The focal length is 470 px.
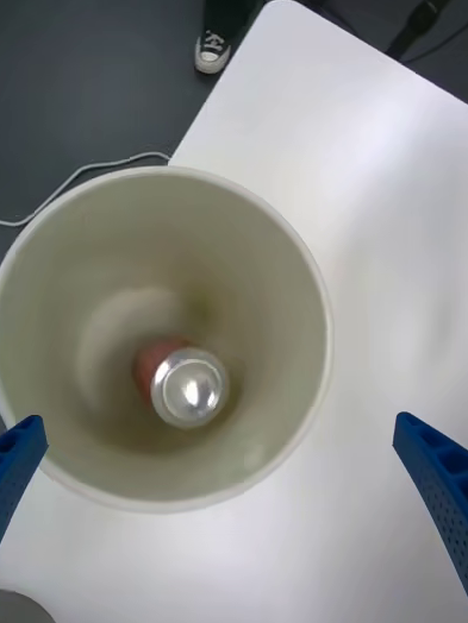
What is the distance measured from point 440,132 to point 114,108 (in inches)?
41.82

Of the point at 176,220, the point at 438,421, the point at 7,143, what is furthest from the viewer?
the point at 7,143

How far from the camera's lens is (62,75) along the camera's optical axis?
1395mm

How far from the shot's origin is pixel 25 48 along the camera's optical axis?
1.39 metres

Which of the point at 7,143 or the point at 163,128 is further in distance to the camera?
the point at 163,128

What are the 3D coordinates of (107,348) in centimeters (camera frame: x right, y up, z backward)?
(-12.2, -3.6, -45.0)

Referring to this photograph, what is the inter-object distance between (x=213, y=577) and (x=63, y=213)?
0.39 metres

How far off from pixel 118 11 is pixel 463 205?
136.5 centimetres

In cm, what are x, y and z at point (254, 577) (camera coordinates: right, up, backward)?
(2.0, -27.1, -48.4)

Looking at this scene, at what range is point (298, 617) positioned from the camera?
1.597ft

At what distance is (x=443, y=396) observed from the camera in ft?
1.90

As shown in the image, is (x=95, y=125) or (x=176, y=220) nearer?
(x=176, y=220)

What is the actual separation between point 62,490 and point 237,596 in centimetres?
20.5

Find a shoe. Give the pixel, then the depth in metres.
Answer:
(212,50), 1.414 metres

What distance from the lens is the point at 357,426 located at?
0.55 metres

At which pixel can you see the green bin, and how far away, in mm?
[285, 270], 331 mm

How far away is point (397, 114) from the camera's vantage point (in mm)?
657

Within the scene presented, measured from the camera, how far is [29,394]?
287mm

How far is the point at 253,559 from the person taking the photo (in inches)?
19.21

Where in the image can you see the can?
(189,384)
